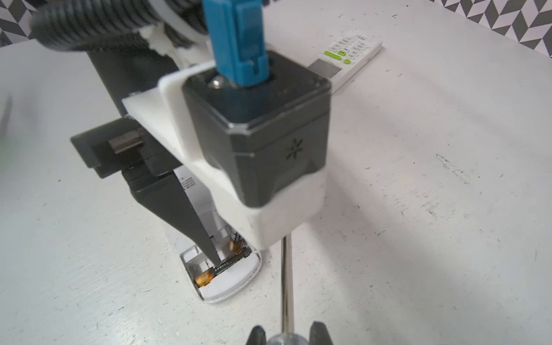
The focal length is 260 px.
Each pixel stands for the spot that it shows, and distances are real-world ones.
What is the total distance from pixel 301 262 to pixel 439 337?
103 mm

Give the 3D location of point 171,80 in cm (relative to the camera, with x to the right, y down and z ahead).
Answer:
(-2.6, -2.2, 6.8)

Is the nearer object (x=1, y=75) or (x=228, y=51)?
(x=228, y=51)

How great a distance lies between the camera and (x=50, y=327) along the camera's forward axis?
0.17 m

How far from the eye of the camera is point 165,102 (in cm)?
6.9

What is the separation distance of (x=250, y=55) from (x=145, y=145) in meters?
0.08

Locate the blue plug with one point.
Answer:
[235,35]

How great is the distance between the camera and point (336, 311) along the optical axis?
17.6 centimetres

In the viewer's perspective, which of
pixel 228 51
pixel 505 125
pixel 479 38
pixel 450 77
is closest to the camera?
pixel 228 51

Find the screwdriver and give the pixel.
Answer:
(286, 272)

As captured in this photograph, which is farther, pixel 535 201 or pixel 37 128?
pixel 37 128

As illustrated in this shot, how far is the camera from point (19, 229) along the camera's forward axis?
22.3cm

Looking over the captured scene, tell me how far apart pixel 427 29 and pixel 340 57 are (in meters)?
0.20

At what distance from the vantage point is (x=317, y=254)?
20.3cm

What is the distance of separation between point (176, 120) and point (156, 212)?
7.9cm

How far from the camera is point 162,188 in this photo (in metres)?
0.13

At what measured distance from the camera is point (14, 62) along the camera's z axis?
1.312 feet

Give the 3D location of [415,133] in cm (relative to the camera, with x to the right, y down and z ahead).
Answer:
(15.7, -4.0, 29.2)

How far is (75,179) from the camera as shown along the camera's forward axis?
25.7 centimetres

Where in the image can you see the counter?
(445,232)

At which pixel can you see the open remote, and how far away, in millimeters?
(231, 281), 186 millimeters
